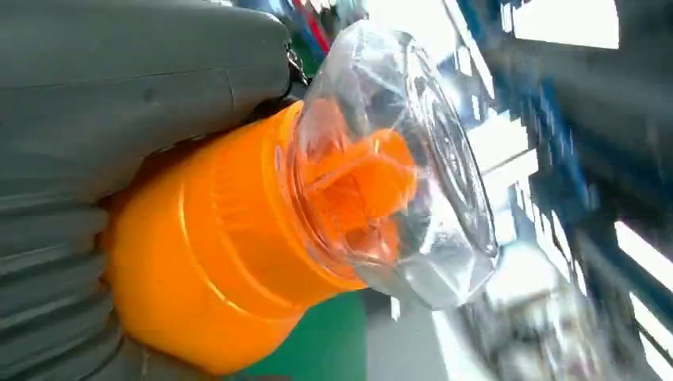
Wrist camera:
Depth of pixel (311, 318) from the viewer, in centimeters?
72.7 centimeters
